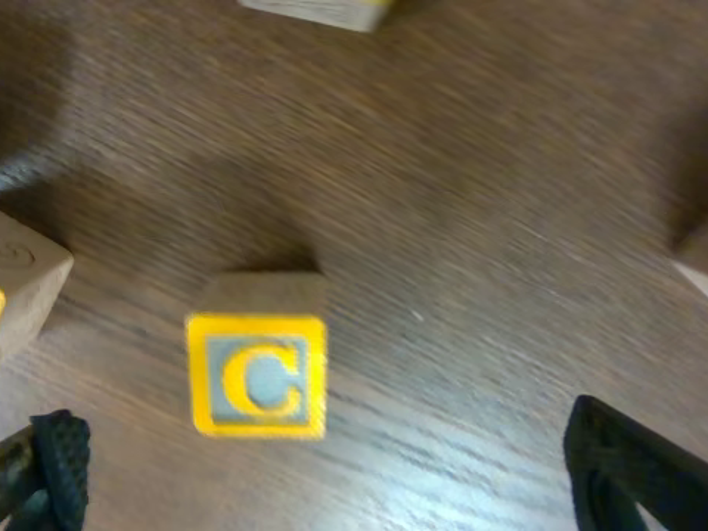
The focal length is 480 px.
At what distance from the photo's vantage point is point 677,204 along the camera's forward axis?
0.133 m

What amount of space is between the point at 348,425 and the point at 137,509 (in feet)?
0.250

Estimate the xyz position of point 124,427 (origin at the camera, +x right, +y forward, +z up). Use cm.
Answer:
(-7.1, 14.1, -5.0)

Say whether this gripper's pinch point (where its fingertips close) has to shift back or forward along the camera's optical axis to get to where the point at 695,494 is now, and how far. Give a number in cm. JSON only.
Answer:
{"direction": "back", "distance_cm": 2.8}

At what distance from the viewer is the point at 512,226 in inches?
5.21

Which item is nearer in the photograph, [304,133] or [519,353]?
[304,133]

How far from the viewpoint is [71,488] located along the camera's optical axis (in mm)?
85

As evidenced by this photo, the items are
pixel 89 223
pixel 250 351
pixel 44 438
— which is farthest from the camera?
pixel 89 223

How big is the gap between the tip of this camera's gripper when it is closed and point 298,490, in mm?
68

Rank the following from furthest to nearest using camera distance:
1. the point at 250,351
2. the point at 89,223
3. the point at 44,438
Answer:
the point at 89,223 → the point at 250,351 → the point at 44,438

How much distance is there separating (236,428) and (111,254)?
60 millimetres

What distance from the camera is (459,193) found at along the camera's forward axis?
0.423 feet

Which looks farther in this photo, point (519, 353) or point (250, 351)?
point (519, 353)

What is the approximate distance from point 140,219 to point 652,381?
153mm

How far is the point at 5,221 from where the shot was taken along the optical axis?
0.382 ft

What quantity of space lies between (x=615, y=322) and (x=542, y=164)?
0.051 meters

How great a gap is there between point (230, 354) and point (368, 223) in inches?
1.98

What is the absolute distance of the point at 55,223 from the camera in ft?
0.403

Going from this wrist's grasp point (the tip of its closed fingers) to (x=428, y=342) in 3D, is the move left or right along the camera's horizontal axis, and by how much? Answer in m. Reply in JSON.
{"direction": "right", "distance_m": 0.030}

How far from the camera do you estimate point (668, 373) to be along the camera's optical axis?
0.482 feet

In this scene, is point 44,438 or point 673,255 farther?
point 673,255

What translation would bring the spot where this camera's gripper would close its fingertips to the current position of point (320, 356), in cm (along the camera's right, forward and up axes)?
(0.2, 1.0, 1.4)

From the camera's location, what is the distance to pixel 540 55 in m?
0.122

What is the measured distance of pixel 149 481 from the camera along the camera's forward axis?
147 mm

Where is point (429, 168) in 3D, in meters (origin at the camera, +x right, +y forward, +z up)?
(0.019, 0.127, 0.025)

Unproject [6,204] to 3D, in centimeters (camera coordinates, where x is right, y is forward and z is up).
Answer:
(-9.3, 12.0, 1.6)

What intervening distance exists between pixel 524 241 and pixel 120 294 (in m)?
0.113
